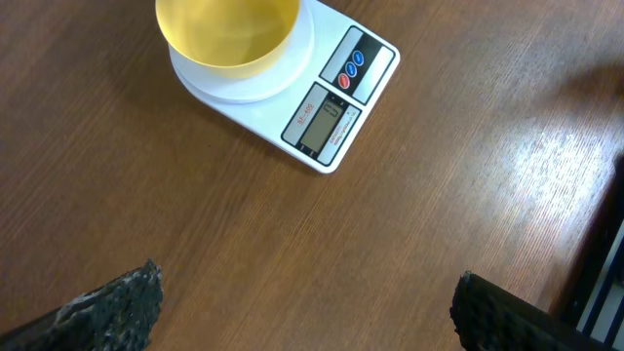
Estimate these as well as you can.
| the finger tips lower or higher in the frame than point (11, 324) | higher |
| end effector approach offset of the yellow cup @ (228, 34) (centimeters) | 25.9 |
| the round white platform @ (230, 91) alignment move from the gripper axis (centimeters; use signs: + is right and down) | [-7.7, -1.3] |
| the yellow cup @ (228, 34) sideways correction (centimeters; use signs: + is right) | -8.0 |
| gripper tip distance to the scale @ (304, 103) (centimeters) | 23.9 |
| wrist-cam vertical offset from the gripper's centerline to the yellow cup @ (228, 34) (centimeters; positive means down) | -6.1 |
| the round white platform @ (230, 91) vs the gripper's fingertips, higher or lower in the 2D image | higher |
